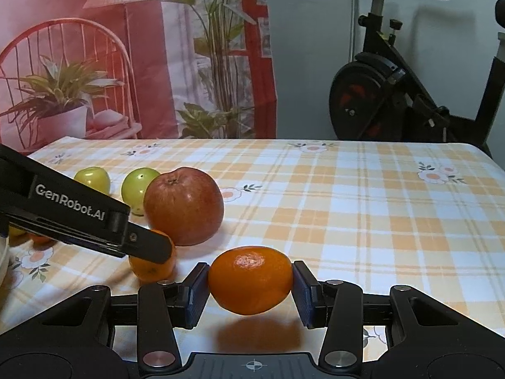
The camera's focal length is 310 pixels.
Quick check: width of the large reddish apple? Reply in plain English. -> Somewhere near 6.2 cm.
What is the depth value of the small orange @ (249, 281)? Reply in plain English. -> Roughly 12.6 cm from the viewpoint.
